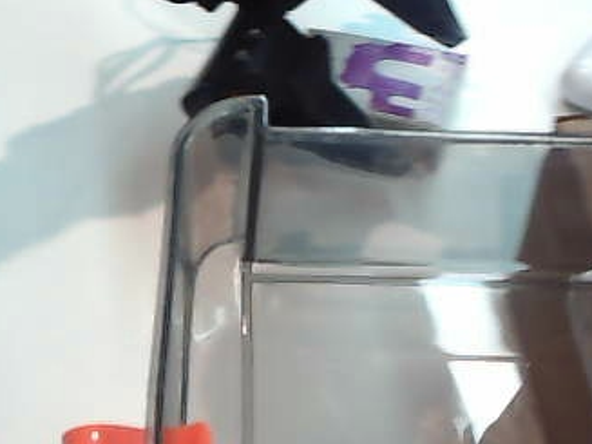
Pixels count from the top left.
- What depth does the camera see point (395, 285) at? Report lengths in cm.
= 28.9
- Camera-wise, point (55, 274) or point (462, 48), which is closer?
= point (55, 274)
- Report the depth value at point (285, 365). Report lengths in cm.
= 27.4
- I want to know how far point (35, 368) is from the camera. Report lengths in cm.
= 31.0
